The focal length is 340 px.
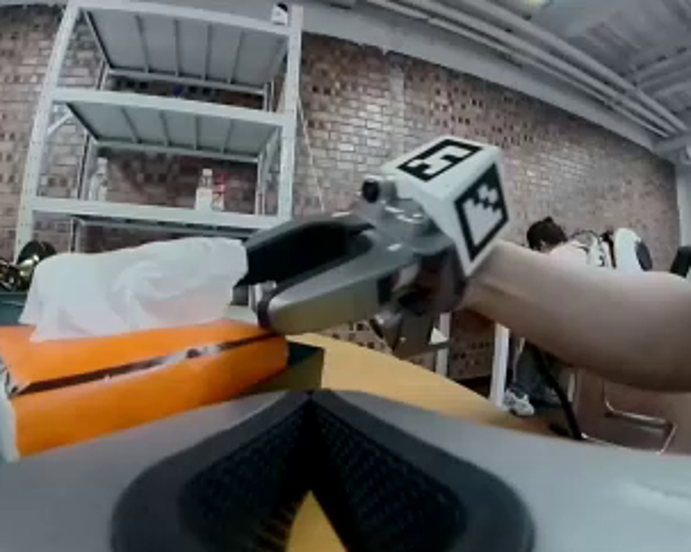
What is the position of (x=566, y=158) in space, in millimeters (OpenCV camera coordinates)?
(2041, -999, 2798)

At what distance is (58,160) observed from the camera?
1.358 meters

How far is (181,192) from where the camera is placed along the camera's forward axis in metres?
1.611

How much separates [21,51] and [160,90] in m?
0.966

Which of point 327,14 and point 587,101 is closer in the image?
point 327,14

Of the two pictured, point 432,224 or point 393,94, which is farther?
point 393,94

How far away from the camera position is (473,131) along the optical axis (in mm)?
2375

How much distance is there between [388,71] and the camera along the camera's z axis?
6.823 feet

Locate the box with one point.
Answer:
[126, 370]

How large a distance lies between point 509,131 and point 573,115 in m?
1.048

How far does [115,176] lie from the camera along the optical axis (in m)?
1.470

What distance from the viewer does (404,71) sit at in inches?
83.71

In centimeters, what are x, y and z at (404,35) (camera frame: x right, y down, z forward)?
(46.3, -166.7, 206.8)

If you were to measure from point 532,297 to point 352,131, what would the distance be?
6.392ft

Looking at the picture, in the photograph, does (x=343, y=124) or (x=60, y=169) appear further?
(x=343, y=124)

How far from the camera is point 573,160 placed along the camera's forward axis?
2845 millimetres

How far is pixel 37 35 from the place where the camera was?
4.052ft

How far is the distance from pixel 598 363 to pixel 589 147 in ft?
12.274
